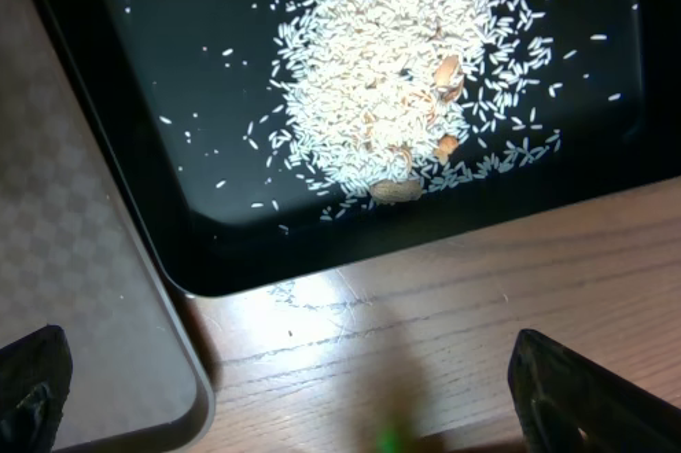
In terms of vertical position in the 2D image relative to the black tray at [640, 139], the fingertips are further down.
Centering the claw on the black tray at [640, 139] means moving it 19 centimetres to the right and 1 centimetre up.
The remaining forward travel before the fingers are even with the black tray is 16 centimetres.
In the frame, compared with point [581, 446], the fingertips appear higher.
